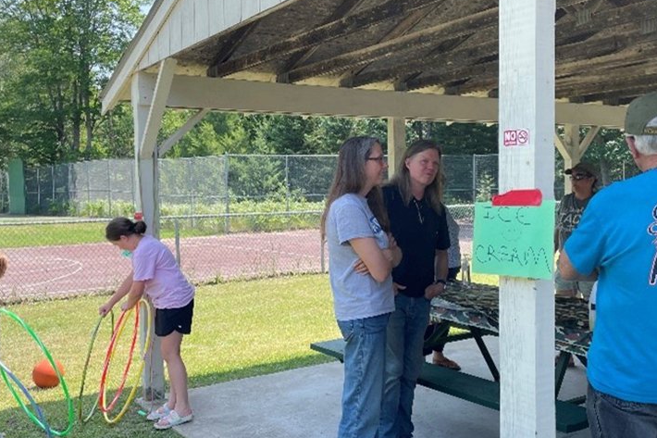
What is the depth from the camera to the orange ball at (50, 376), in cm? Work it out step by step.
Edge pixels: (31, 373), (63, 373)
Actual size parallel to the image plane ≈ 24.2 cm
Size in the image = 63 - 31 = 32 px
Focal length ≈ 650 px
Depth = focal length * actual size / size in the image = 650 * 24.2 / 32 = 491.6 cm
